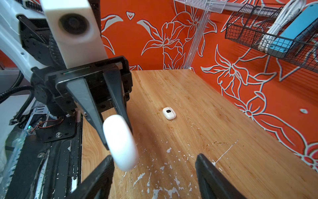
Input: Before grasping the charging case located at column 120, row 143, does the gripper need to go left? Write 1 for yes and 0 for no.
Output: 1
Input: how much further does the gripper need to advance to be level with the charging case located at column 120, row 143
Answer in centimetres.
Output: Approximately 0.6 centimetres.
